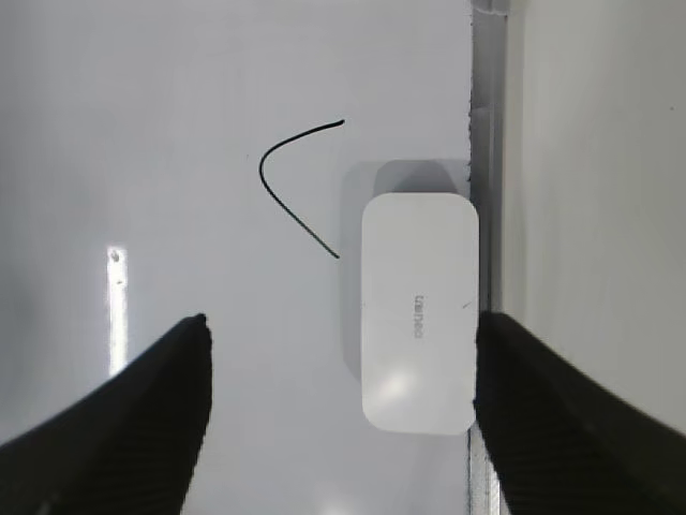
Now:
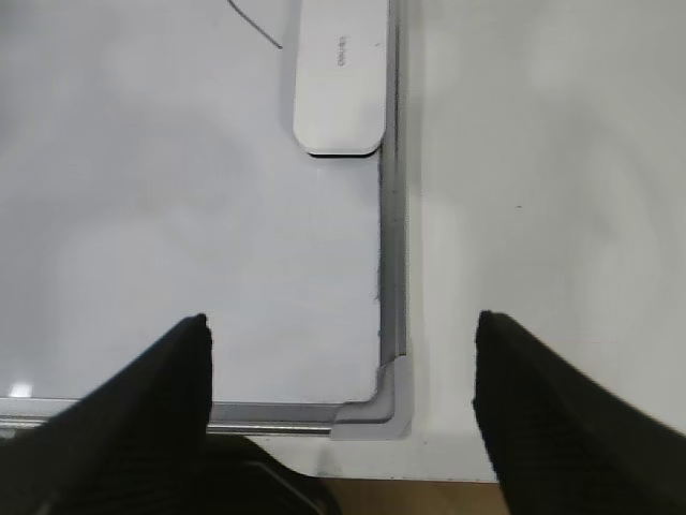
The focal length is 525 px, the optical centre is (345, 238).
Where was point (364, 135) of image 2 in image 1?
[450, 429]
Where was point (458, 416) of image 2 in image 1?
out of view
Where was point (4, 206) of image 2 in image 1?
hidden
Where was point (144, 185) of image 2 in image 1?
hidden
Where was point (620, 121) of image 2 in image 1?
out of view
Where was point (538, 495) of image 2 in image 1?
on the gripper
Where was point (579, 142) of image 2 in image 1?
out of view
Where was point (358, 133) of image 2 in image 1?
[442, 426]
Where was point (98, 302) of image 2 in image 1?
out of view
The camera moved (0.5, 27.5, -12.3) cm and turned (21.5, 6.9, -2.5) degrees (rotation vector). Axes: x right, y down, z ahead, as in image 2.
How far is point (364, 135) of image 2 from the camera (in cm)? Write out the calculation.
In image 1: (450, 429)
Lens distortion: small
Without the rotation = (450, 429) rotated by (-21.5, -6.9, 2.5) degrees = (387, 700)
Parallax in y = 700 - 135 = 565 px
Pixels from centre = 700 - 238 = 462 px
Depth = (focal length · move down - pixels from centre · move ahead) / parallax = (525 · 27.5 - 462 · (-12.3)) / 565 = (14437.5 - (-5682.6)) / 565 = 20120.1 / 565 = 35.6 cm
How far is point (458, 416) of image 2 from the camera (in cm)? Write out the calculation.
In image 1: out of view, so can't triangulate
Depth by eye ≈ 33.0 cm
